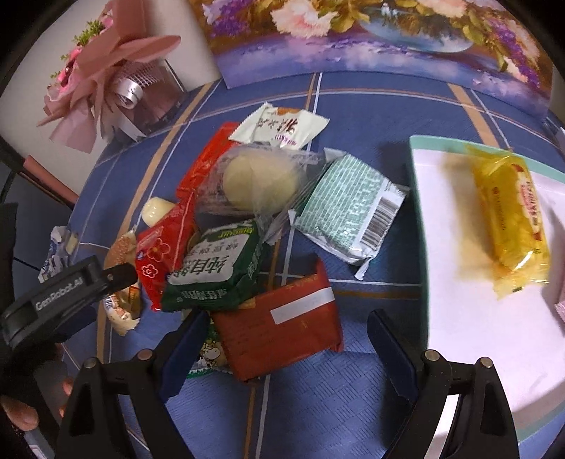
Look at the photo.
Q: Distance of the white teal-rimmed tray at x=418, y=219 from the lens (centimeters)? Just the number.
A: 11.5
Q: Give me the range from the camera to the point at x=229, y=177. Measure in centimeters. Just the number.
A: 14.6
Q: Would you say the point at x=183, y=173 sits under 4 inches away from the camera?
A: no
